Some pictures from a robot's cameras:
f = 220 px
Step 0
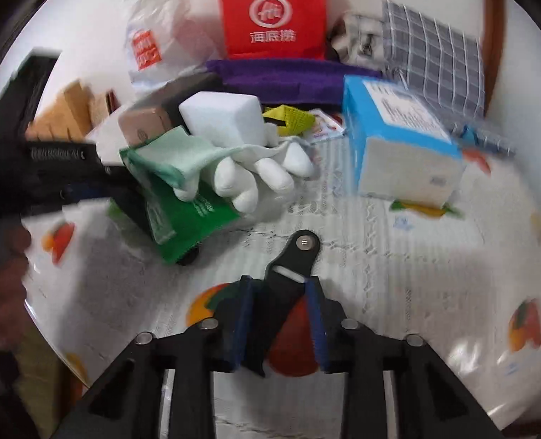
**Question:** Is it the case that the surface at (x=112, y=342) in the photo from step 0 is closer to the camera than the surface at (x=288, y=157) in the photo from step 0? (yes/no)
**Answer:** Yes

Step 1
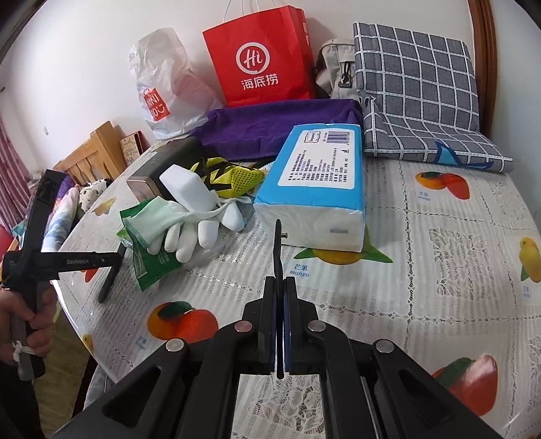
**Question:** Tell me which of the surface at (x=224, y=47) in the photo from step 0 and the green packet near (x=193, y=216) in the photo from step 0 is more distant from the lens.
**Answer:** The more distant is the surface at (x=224, y=47) in the photo from step 0.

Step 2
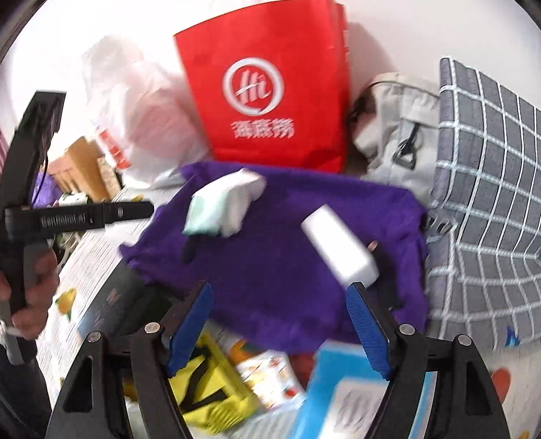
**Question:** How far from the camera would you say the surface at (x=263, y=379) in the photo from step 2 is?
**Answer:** Depth: 16.1 centimeters.

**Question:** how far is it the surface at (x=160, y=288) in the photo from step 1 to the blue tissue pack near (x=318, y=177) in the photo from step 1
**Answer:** About 19.6 centimeters apart.

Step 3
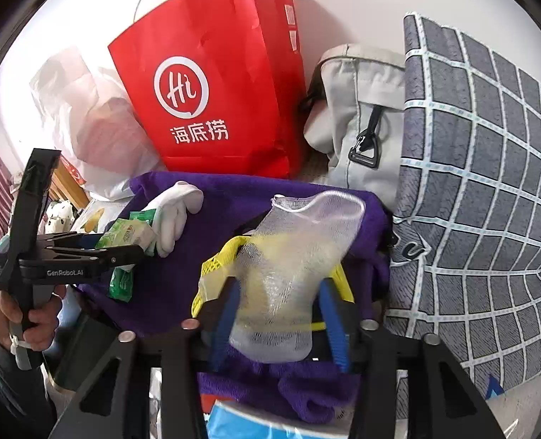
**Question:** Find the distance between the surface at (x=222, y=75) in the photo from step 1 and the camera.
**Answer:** It's 46.7 centimeters away.

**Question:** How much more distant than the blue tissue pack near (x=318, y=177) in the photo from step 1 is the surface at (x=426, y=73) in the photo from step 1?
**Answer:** Looks like 8.7 centimeters.

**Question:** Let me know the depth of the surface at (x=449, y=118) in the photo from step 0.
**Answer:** Looks like 22.6 centimeters.

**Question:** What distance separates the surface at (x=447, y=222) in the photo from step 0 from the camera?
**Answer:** Around 14.3 centimeters.

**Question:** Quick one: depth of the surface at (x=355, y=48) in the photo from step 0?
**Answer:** Depth: 34.2 centimeters.

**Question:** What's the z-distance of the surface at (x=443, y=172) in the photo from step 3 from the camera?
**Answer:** Roughly 11.5 centimeters.

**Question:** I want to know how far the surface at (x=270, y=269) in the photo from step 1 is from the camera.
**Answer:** Its depth is about 19.4 centimeters.

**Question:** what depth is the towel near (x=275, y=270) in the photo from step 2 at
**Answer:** Looks like 23.9 centimeters.

